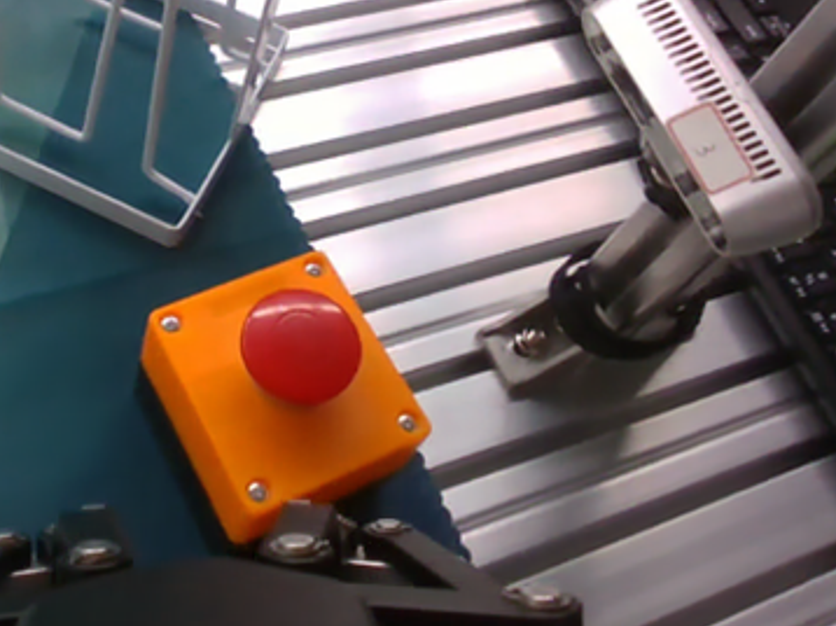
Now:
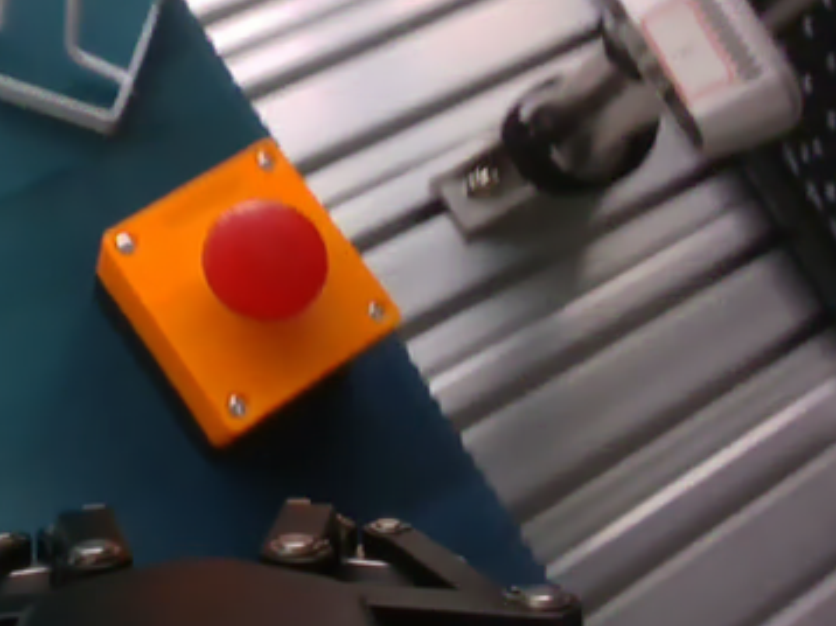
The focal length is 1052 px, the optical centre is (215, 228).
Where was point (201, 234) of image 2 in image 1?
[242, 319]
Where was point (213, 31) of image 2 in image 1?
[278, 173]
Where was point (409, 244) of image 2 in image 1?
[453, 390]
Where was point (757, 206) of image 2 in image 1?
[813, 408]
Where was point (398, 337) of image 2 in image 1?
[428, 468]
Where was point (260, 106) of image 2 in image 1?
[316, 244]
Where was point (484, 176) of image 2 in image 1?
[531, 336]
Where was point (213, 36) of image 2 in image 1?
[278, 175]
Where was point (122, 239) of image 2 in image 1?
[168, 319]
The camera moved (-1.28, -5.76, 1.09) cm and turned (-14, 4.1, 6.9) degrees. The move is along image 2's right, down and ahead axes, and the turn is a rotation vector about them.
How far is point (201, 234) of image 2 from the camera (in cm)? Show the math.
Match in image 1: (242, 319)
Lens distortion: small
Corrected for the turn = (242, 319) rotated by (14, -4.1, -6.9) degrees = (162, 61)
Disparity in y = 61 - 234 = -173 px
Pixels from centre = 61 - 228 = -167 px
Depth = (focal length × move down - pixels from centre × move ahead) / disparity = (1052 × (-5.76) - (-167) × 1.09) / (-173) = (-6059.52 - (-182.03)) / (-173) = -5877.49 / (-173) = 34.0 cm
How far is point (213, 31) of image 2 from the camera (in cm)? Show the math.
Match in image 1: (278, 173)
Lens distortion: small
Corrected for the turn = (278, 173) rotated by (14, -4.1, -6.9) degrees = (180, -96)
Disparity in y = -96 - 31 = -127 px
Pixels from centre = -96 - 228 = -324 px
Depth = (focal length × move down - pixels from centre × move ahead) / disparity = (1052 × (-5.76) - (-324) × 1.09) / (-127) = (-6059.52 - (-353.16)) / (-127) = -5706.36 / (-127) = 44.9 cm
